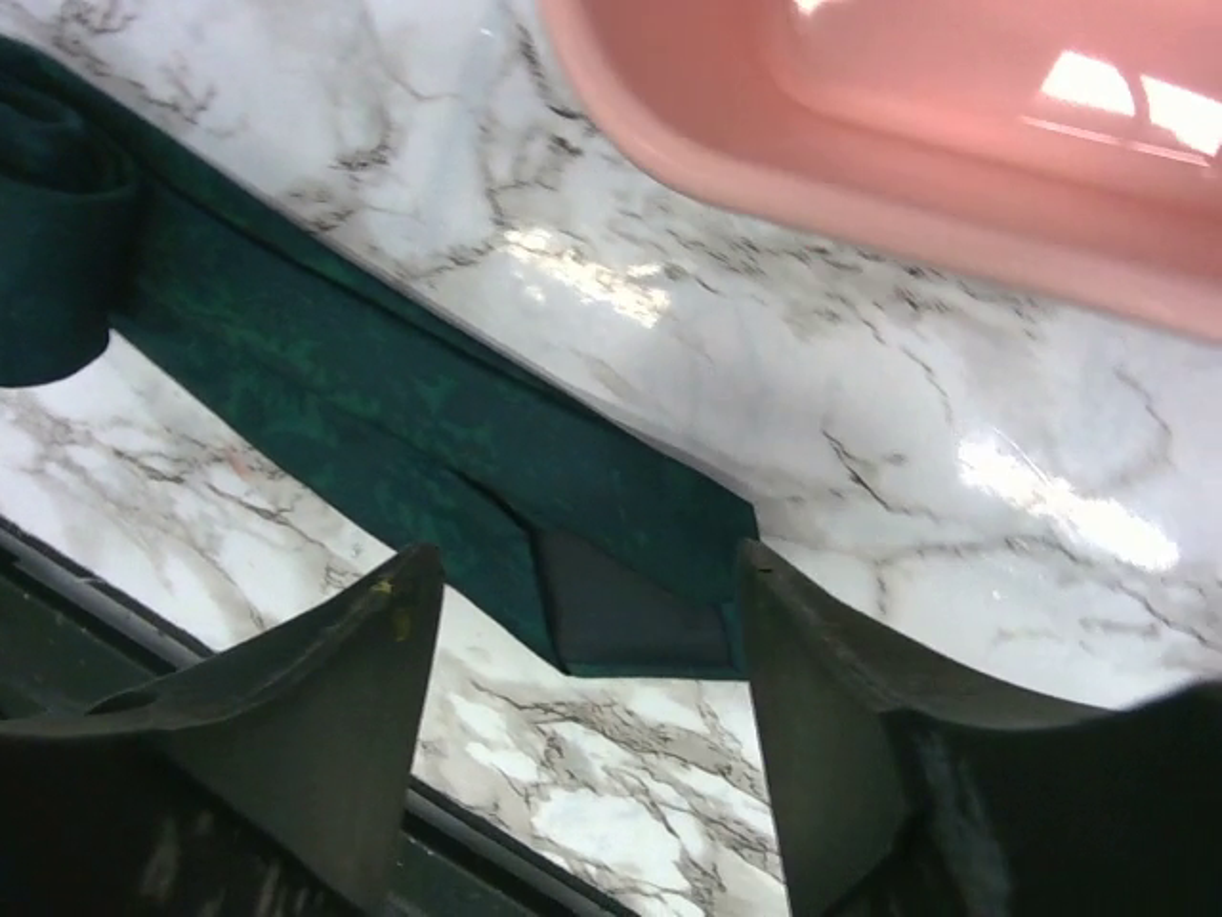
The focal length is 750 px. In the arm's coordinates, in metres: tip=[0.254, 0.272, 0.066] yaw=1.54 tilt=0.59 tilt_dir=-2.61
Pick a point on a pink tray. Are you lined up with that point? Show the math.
Pink tray: at (1024, 144)
Where the gripper would land: (652, 475)
Offset right in the picture ≈ 0.072 m
Offset up in the picture ≈ 0.076 m
Picture right, in the arm's axes = (cos(yaw), sin(yaw)) = (cos(1.54), sin(1.54)) = (0.031, 1.000)
Picture up, in the arm's axes = (-sin(yaw), cos(yaw)) = (-1.000, 0.031)
Move = offset right × picture right + offset up × picture up = 0.072 × (0.031, 1.000) + 0.076 × (-1.000, 0.031) = (-0.074, 0.074) m
Target = tip + move = (0.254, 0.272) + (-0.074, 0.074) = (0.180, 0.346) m
Length of the move = √((-0.074)² + 0.074²) = 0.105 m
Lined up (within 0.02 m)? 0.105 ≥ 0.02, so no
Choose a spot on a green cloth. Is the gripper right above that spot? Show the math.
Green cloth: at (417, 430)
Where the gripper would land: (652, 475)
Offset right in the picture ≈ -0.065 m
Offset up in the picture ≈ 0.007 m
Picture right, in the arm's axes = (cos(yaw), sin(yaw)) = (cos(1.54), sin(1.54)) = (0.031, 1.000)
Picture up, in the arm's axes = (-sin(yaw), cos(yaw)) = (-1.000, 0.031)
Move = offset right × picture right + offset up × picture up = -0.065 × (0.031, 1.000) + 0.007 × (-1.000, 0.031) = (-0.009, -0.065) m
Target = tip + move = (0.254, 0.272) + (-0.009, -0.065) = (0.245, 0.207) m
Length of the move = √((-0.009)² + (-0.065)²) = 0.066 m
Lined up (within 0.02 m)? 0.066 ≥ 0.02, so no
